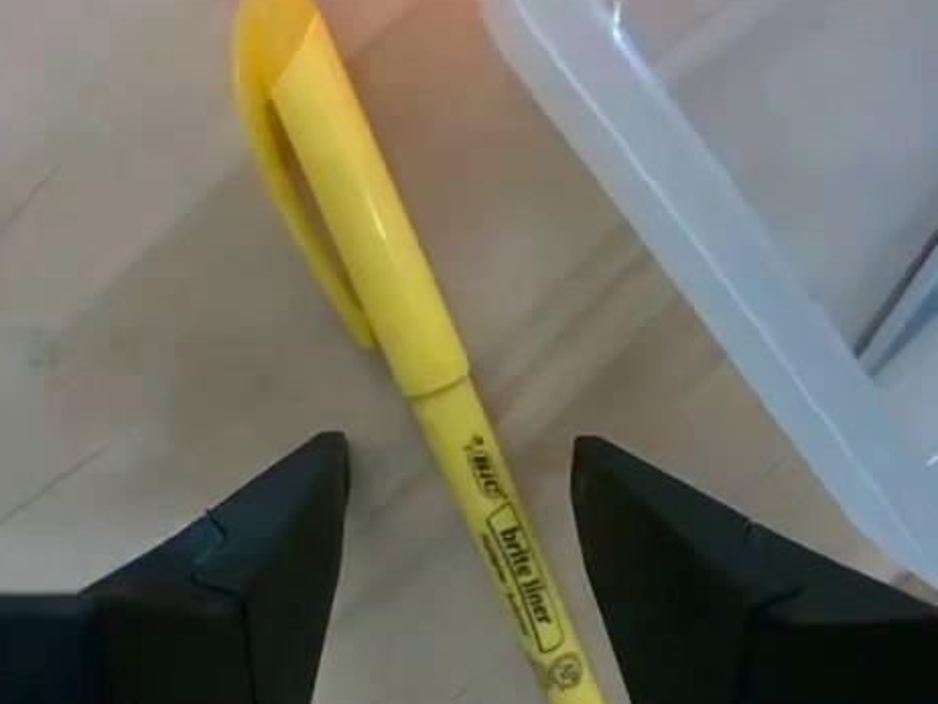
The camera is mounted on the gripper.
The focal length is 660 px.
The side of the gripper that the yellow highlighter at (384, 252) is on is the left.
